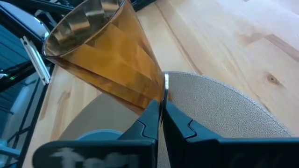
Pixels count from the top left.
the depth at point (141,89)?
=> 157 millimetres.
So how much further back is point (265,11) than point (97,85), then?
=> 116 millimetres.
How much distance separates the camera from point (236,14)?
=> 277 millimetres.
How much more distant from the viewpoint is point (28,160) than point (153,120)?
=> 222 millimetres.
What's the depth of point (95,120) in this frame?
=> 279 millimetres.
